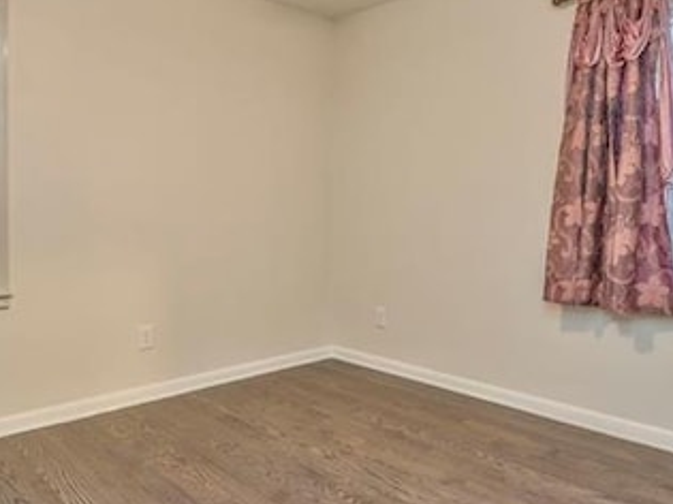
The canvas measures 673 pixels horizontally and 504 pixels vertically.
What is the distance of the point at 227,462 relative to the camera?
281cm

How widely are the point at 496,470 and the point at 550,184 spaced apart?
1.50 metres

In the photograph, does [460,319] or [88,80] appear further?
[460,319]

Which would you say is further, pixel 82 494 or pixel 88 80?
pixel 88 80

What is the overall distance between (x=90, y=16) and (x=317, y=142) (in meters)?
1.83

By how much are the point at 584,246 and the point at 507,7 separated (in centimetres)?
139

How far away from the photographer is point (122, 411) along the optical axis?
3.38m

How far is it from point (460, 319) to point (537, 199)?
0.85 m

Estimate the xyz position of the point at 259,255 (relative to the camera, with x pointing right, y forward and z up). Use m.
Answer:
(-0.52, 4.20, -0.01)

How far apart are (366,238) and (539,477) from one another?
2.00 meters

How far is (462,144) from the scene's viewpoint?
385 centimetres

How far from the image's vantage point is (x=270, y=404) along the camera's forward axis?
11.8 ft

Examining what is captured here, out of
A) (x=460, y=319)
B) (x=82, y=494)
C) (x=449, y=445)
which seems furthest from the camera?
(x=460, y=319)

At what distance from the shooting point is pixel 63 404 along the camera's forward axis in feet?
10.6

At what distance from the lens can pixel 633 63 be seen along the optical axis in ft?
10.1

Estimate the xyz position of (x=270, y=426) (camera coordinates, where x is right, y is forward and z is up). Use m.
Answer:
(-0.35, 3.26, -0.87)

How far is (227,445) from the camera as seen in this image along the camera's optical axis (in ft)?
9.81

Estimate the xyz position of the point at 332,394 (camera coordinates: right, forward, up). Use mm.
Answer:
(-43, 3801, -821)

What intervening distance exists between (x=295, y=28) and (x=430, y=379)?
2.47m

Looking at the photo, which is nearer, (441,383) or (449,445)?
(449,445)

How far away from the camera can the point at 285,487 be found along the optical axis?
2.60 metres

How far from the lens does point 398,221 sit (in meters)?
4.22

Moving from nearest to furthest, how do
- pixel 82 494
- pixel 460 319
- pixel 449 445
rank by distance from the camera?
pixel 82 494
pixel 449 445
pixel 460 319
